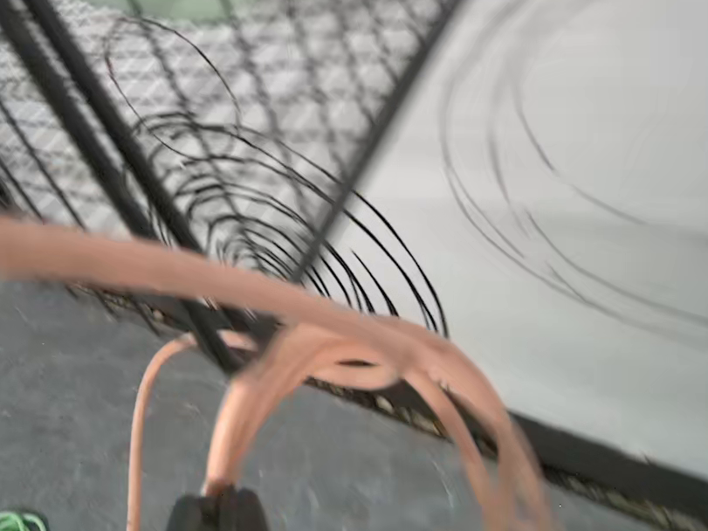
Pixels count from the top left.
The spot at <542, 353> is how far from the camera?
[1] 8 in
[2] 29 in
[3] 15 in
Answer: [3]
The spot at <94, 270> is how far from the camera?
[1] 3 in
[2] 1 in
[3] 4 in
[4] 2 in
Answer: [1]
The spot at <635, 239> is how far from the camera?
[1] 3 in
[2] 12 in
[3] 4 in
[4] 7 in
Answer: [2]
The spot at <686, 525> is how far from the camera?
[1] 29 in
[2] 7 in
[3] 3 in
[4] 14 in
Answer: [4]
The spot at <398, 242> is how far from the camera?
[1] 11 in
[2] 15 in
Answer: [2]
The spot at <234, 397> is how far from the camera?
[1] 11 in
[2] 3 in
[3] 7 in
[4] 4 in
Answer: [4]
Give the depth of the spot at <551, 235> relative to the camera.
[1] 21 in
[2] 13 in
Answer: [2]
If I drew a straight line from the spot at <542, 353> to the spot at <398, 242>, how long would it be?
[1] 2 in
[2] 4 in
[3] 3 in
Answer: [2]
